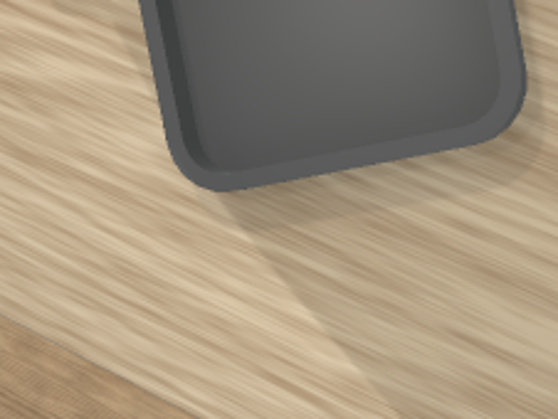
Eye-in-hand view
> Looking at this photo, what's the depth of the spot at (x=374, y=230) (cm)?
Approximately 34.3 cm
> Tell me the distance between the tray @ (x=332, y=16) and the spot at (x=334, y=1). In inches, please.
Approximately 0.2 in
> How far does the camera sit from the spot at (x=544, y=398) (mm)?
Approximately 324 mm
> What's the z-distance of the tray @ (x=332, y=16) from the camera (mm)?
Approximately 339 mm
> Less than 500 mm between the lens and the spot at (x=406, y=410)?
Yes
